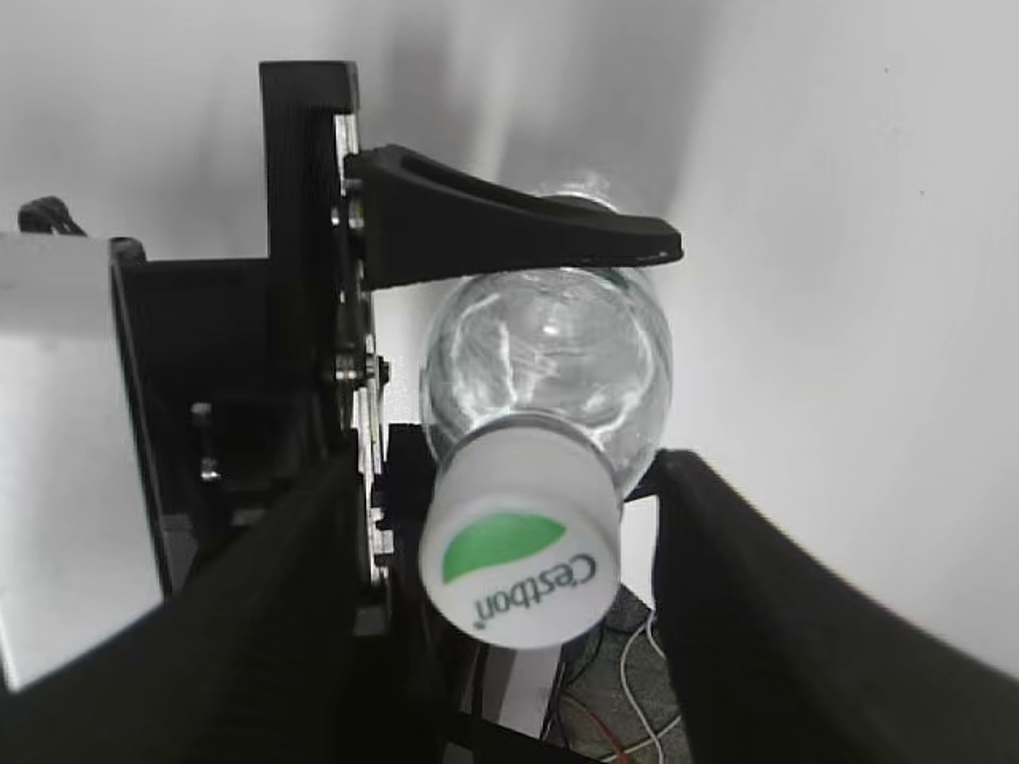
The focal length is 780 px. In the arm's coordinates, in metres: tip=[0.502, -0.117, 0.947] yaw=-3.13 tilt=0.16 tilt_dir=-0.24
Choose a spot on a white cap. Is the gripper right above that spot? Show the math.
White cap: pixel (521, 529)
Spot straight below the gripper: (505, 516)
Offset right in the image ≈ 0.003 m
Offset up in the image ≈ 0.004 m
Image right, in the arm's axes = (cos(yaw), sin(yaw)) = (cos(-3.13), sin(-3.13)) = (-1.000, -0.012)
Image up, in the arm's axes = (-sin(yaw), cos(yaw)) = (0.012, -1.000)
Move = offset right * image right + offset up * image up = 0.003 * (-1.000, -0.012) + 0.004 * (0.012, -1.000) = (-0.003, -0.004) m
Goal = tip + move = (0.502, -0.117) + (-0.003, -0.004) = (0.499, -0.121) m
Length of the move = sqrt((-0.003)^2 + (-0.004)^2) = 0.005 m
Lined up (within 0.02 m)? 0.005 < 0.02, so yes
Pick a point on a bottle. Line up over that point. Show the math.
Bottle: pixel (546, 373)
Spot straight below the gripper: (505, 516)
Offset right in the image ≈ 0.002 m
Offset up in the image ≈ 0.006 m
Image right, in the arm's axes = (cos(yaw), sin(yaw)) = (cos(-3.13), sin(-3.13)) = (-1.000, -0.012)
Image up, in the arm's axes = (-sin(yaw), cos(yaw)) = (0.012, -1.000)
Move = offset right * image right + offset up * image up = 0.002 * (-1.000, -0.012) + 0.006 * (0.012, -1.000) = (-0.002, -0.006) m
Goal = tip + move = (0.502, -0.117) + (-0.002, -0.006) = (0.500, -0.123) m
Length of the move = sqrt((-0.002)^2 + (-0.006)^2) = 0.006 m
Lined up already (within 0.02 m)? 0.006 < 0.02, so yes
